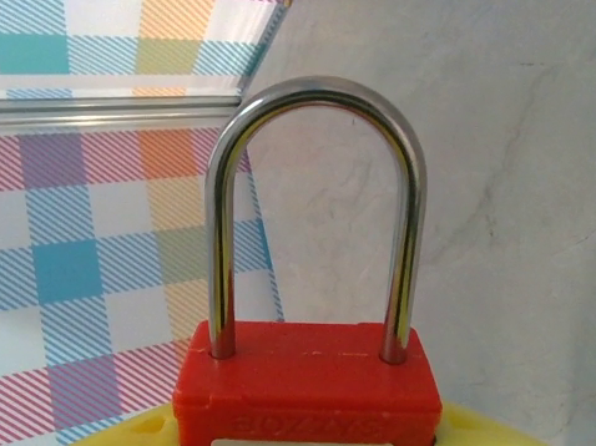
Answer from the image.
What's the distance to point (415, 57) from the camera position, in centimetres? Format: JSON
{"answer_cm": 40.9}
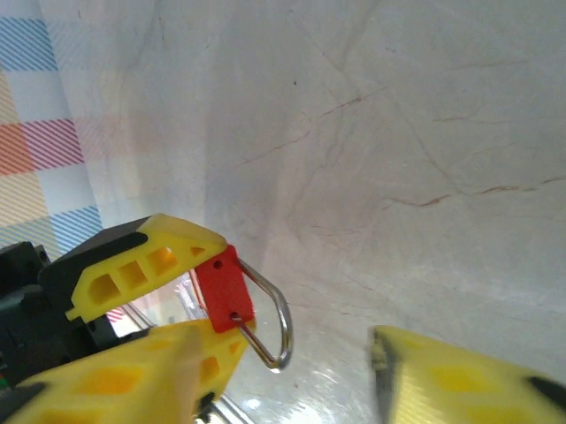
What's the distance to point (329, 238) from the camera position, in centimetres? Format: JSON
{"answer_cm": 18.8}
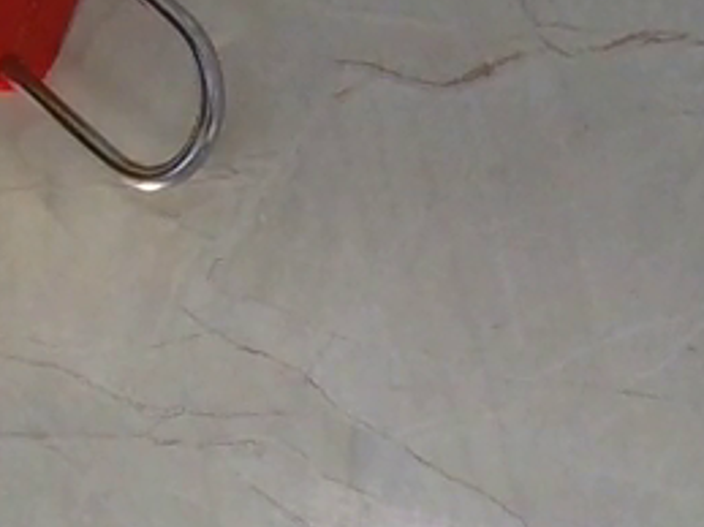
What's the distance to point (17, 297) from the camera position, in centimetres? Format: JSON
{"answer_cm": 21.0}
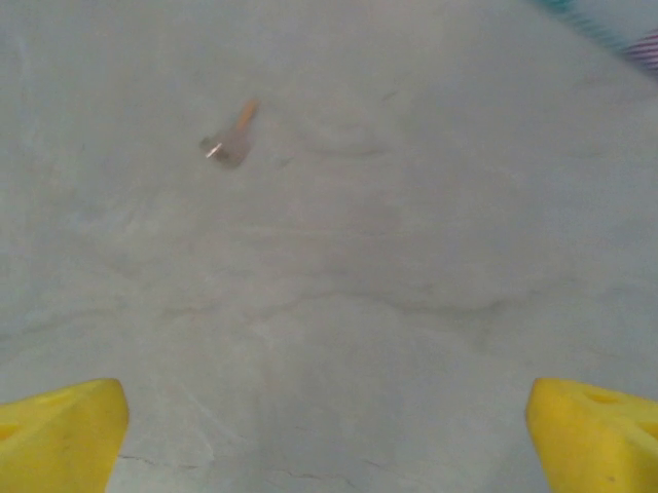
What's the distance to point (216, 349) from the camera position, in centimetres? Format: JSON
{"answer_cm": 25.0}
